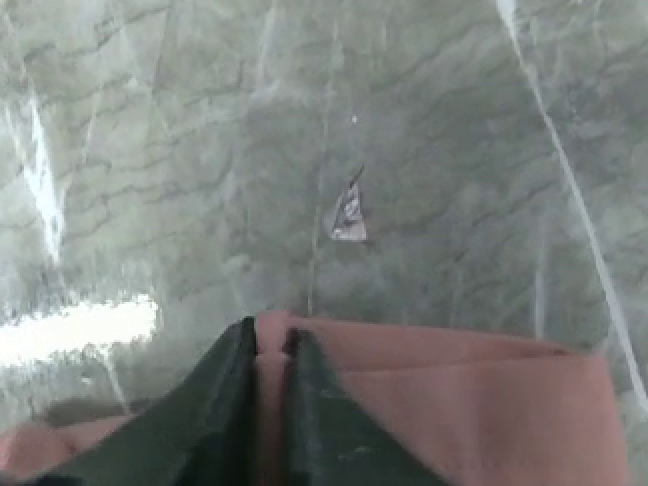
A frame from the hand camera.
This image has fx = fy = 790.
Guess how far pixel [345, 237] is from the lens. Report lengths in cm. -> 15.6 centimeters
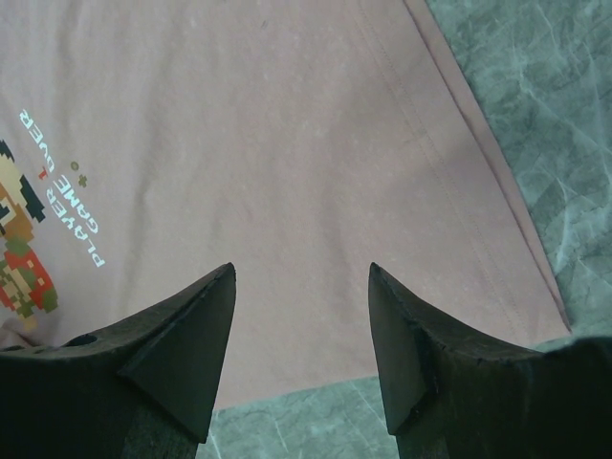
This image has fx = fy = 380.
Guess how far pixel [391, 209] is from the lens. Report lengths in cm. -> 22.9 centimeters
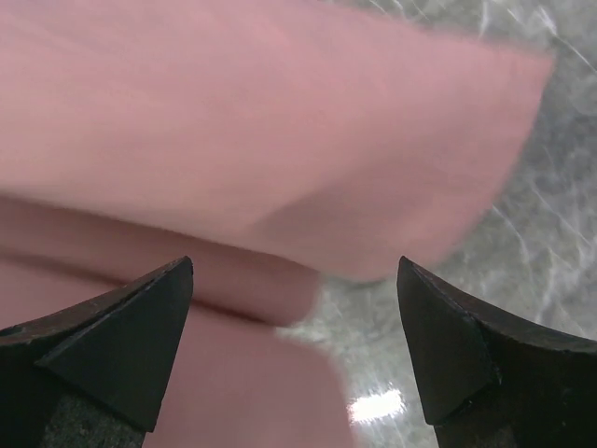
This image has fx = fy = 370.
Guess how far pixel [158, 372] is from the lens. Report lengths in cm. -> 11.6 centimeters
